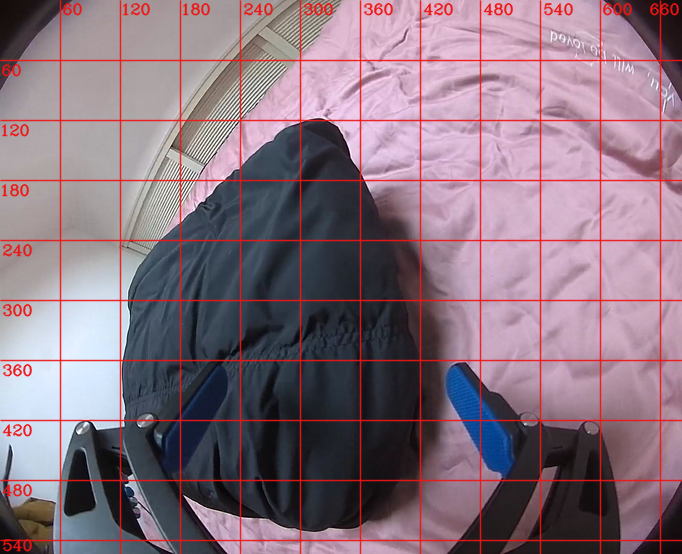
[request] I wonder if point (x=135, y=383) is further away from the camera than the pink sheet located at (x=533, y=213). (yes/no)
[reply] yes
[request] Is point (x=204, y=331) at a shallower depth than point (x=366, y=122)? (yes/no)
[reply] yes
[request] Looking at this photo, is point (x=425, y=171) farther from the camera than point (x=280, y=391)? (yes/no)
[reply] yes
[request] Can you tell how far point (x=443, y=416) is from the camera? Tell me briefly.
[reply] Point (x=443, y=416) has a depth from the camera of 15.3 cm.
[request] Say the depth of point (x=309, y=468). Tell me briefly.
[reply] Point (x=309, y=468) has a depth from the camera of 12.1 cm.
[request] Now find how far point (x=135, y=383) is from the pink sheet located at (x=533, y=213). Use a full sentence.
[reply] The segment joining the pink sheet located at (x=533, y=213) and point (x=135, y=383) has a length of 39.9 cm.
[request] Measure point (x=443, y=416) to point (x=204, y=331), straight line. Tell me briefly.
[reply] The straight-line distance between point (x=443, y=416) and point (x=204, y=331) is 18.0 cm.
